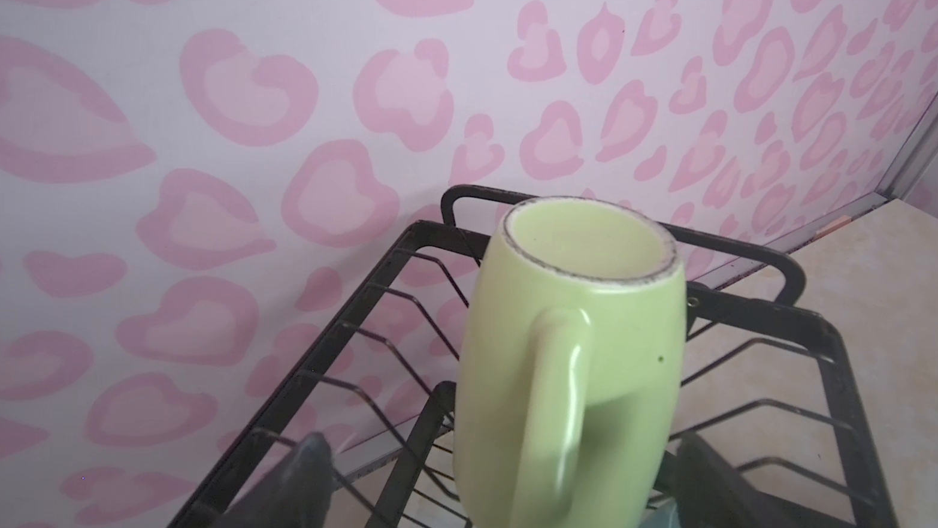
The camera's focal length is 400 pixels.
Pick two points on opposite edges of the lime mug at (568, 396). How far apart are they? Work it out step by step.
Physical size ≈ 6.8 cm
Edges: (458, 374), (673, 417)
Size in the image = √((673 - 458)² + (417 - 374)²) = 219 px
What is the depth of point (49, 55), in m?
0.166
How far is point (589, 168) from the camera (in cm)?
34.3
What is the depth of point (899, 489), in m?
0.340
